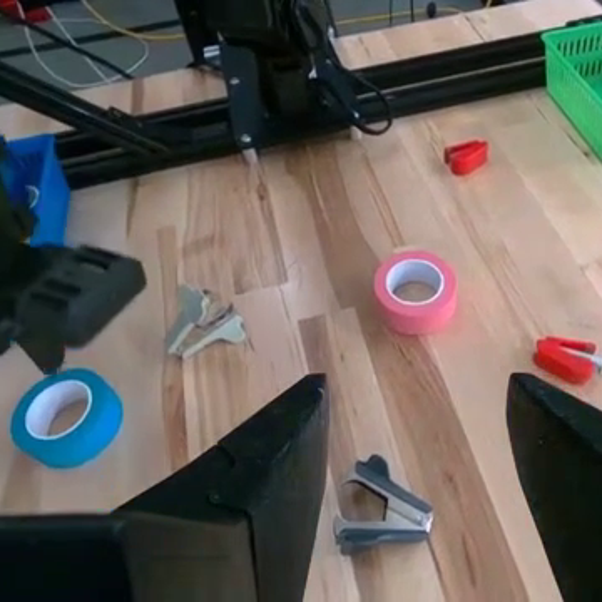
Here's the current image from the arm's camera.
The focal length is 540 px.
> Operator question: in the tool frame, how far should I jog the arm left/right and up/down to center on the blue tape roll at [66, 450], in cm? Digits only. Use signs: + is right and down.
-20.7, 15.3
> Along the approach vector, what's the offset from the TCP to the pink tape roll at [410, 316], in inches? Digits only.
10.2
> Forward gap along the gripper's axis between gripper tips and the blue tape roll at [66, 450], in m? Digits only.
0.190
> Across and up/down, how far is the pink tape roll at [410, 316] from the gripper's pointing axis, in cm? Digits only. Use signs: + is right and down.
1.4, 8.8
